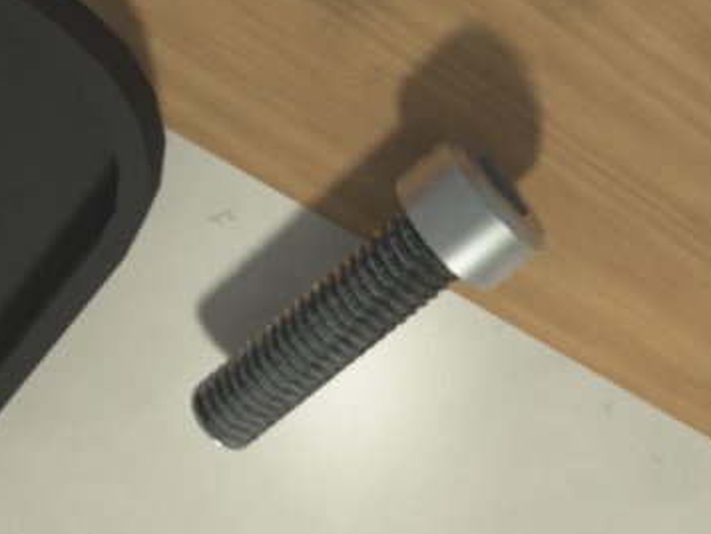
need distance pixel (257, 409) to the bolt located at (377, 289)
Answer in centimetres. -> 3.4 cm
need distance pixel (317, 200) to pixel (70, 240)
Answer in centimetres. -> 4.6 cm
need distance pixel (506, 405) to pixel (14, 168)
Answer in centimetres. -> 10.8 cm
need distance pixel (170, 363) to pixel (532, 12)
Answer in centimetres. -> 9.9 cm
Guess how far the bolt located at (377, 289) is from the lens. Answer in centimetres. -> 14.5 cm
camera to pixel (170, 363) distance pls
Answer in centimetres. -> 17.8 cm
